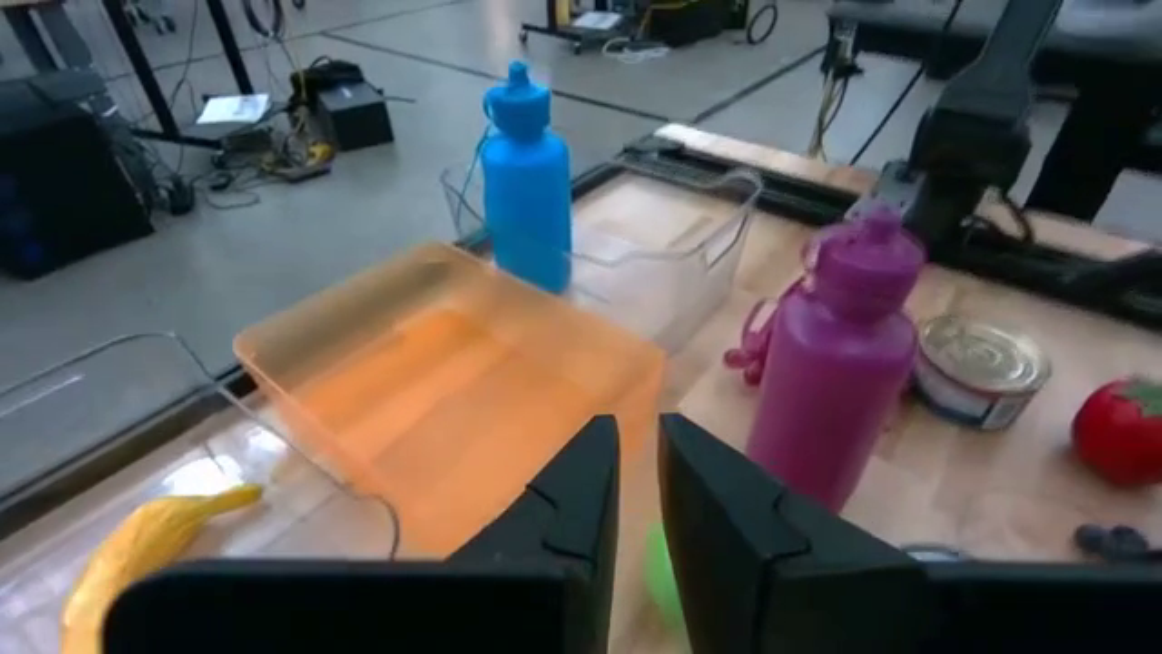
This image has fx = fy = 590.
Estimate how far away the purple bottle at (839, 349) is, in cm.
29.9
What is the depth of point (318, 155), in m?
2.845
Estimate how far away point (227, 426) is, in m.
0.434
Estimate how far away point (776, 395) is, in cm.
34.4
